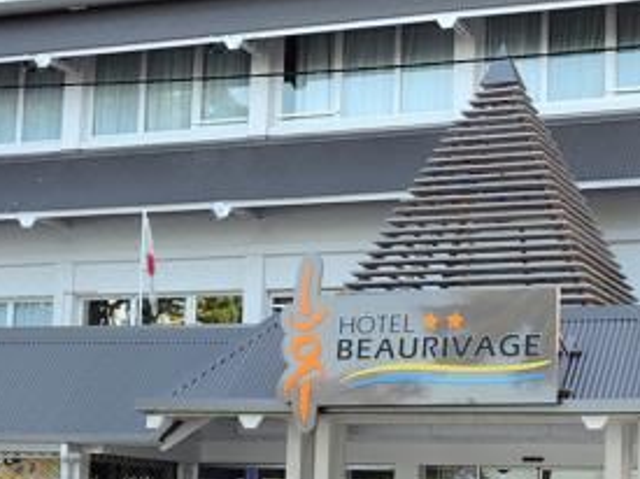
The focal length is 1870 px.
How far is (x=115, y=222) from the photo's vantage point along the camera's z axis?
28.7 meters

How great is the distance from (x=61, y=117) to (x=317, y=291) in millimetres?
10631

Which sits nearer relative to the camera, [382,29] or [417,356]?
[417,356]

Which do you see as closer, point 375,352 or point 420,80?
point 375,352

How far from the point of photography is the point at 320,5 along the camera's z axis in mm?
27616

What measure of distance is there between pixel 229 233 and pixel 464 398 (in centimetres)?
893

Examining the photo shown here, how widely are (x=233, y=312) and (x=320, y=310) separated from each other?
25.0 feet

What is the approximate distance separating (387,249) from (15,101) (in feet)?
35.4

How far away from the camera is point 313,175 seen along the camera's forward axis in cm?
2664

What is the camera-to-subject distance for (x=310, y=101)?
28.5 metres

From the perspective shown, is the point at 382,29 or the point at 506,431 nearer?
the point at 506,431

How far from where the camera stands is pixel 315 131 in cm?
2812

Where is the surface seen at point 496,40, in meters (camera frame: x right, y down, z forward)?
(2.59, -2.91, 27.22)

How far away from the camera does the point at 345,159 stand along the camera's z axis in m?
26.9

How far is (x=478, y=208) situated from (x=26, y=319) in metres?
10.0

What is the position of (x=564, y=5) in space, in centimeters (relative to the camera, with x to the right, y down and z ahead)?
(333, -318, 2528)

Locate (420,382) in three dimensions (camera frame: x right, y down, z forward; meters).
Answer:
(1.06, 1.52, 19.96)

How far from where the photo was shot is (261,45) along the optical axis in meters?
28.5

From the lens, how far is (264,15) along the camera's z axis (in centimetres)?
2786

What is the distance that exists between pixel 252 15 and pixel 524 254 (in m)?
8.23

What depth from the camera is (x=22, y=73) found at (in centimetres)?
3053
